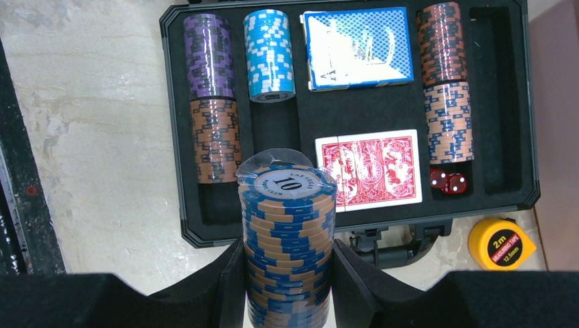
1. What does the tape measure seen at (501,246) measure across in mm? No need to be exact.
61 mm
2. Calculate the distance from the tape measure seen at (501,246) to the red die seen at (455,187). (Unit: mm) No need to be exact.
101 mm
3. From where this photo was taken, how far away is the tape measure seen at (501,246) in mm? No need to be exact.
312 mm
